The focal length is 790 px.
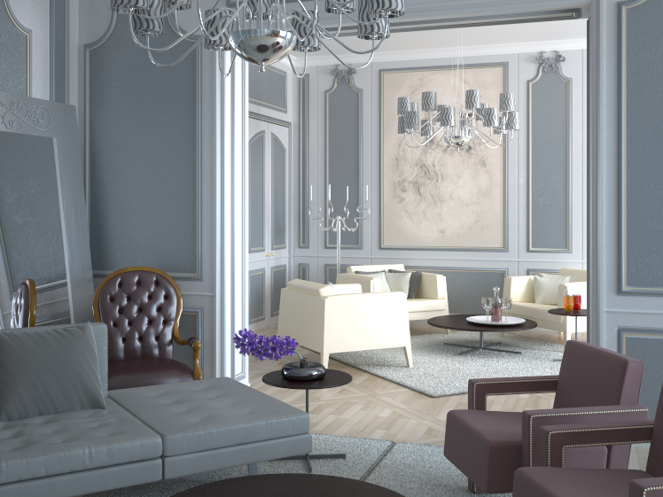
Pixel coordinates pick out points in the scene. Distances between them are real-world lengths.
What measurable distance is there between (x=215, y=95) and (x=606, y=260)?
2331 millimetres

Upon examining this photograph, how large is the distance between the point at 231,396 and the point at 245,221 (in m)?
1.63

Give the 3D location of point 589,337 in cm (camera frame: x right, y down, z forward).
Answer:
(130, 45, 398)

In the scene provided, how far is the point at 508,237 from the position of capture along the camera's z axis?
301 inches

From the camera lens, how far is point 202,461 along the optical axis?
286 cm

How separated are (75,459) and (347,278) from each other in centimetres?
478

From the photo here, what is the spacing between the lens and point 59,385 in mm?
3072

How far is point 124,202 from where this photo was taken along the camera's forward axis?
15.7 ft

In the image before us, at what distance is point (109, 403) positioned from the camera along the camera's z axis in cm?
323

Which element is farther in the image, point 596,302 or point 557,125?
point 557,125

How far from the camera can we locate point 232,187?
182 inches

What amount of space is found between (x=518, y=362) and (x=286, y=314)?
1778 mm

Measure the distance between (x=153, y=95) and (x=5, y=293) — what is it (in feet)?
4.73

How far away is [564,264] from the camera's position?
24.5 feet

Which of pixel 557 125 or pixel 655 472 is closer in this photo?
pixel 655 472

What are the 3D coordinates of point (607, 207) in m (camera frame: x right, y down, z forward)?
(1.37, -0.20, 3.89)

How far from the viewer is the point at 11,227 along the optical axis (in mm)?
4154

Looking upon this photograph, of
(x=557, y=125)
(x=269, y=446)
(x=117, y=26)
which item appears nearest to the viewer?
(x=269, y=446)

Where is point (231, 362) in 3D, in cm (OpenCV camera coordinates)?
(-59, 67, 468)

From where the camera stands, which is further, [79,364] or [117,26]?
[117,26]

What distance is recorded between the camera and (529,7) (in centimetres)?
397

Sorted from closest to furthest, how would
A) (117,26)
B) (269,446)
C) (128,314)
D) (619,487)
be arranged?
(619,487)
(269,446)
(128,314)
(117,26)

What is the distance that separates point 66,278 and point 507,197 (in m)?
4.50
